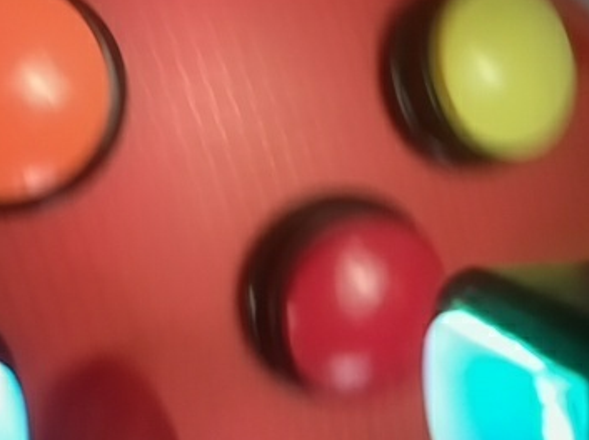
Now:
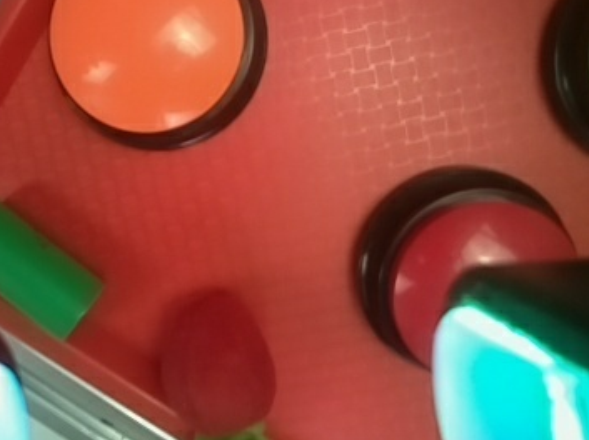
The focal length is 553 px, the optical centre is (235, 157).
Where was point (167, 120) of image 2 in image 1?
[26, 178]
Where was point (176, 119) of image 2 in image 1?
[36, 175]
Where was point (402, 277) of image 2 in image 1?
[293, 312]
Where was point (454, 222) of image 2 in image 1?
[333, 248]
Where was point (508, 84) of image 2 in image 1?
[357, 104]
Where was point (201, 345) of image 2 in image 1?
[96, 422]
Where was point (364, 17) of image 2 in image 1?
[219, 51]
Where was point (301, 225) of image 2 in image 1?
[182, 270]
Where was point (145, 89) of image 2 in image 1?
[0, 145]
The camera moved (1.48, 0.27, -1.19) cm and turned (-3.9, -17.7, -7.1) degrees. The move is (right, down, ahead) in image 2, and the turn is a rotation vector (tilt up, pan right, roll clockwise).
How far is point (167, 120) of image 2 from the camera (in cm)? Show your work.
Same point in image 1: (26, 178)
Lens distortion: small
With the camera's turn undone = (26, 178) rotated by (3.9, 17.7, 7.1) degrees = (207, 126)
Parallax in x = 207 − 167 = 40 px
Pixels from centre = 207 − 235 = -28 px
Depth = (focal length × move right − pixels from centre × move ahead) / parallax = (553 × 1.48 − (-28) × (-1.19)) / 40 = (818.44 − 33.32) / 40 = 785.12 / 40 = 19.6 cm
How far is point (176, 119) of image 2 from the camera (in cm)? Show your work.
Same point in image 1: (36, 175)
Lens distortion: small
With the camera's turn undone = (36, 175) rotated by (3.9, 17.7, 7.1) degrees = (216, 124)
Parallax in x = 216 − 176 = 40 px
Pixels from centre = 216 − 235 = -19 px
Depth = (focal length × move right − pixels from centre × move ahead) / parallax = (553 × 1.48 − (-19) × (-1.19)) / 40 = (818.44 − 22.61) / 40 = 795.83 / 40 = 19.9 cm
